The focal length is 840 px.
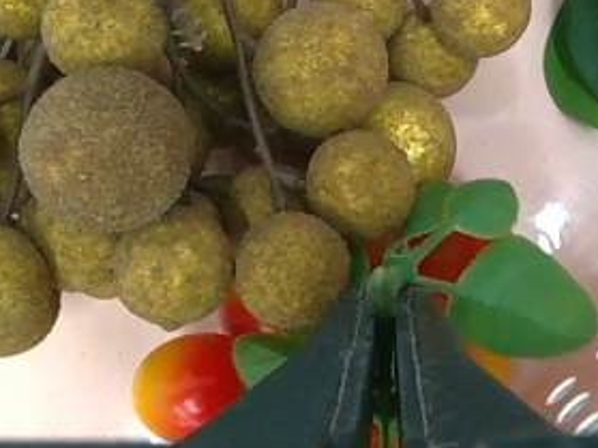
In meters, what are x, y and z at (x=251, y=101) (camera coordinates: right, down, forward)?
(-0.009, -0.024, 0.166)

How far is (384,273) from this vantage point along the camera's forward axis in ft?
0.470

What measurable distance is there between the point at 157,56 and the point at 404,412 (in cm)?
8.3

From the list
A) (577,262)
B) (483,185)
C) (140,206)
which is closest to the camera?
(140,206)

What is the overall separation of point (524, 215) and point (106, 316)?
0.106 m

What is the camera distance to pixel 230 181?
0.544 feet

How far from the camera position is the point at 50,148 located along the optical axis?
13.4 cm

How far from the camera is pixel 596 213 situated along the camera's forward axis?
0.193 metres

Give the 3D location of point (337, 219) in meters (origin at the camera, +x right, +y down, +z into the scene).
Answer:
(0.007, -0.001, 0.155)

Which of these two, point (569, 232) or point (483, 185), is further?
point (569, 232)

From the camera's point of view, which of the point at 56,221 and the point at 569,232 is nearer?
the point at 56,221

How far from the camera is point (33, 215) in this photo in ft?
0.500

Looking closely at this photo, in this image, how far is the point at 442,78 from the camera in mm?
178

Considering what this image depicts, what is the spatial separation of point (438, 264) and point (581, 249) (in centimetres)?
5.7

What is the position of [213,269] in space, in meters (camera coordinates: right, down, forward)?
(-0.014, 0.008, 0.149)

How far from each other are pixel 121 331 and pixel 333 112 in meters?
0.091

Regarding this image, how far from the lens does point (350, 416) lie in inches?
3.57

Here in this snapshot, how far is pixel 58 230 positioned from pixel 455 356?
7.7 centimetres

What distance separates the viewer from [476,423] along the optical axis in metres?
0.086

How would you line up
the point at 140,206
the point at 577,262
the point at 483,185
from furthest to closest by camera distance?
the point at 577,262
the point at 483,185
the point at 140,206

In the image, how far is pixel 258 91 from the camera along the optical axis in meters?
0.163

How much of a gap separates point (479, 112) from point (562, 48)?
0.96 inches
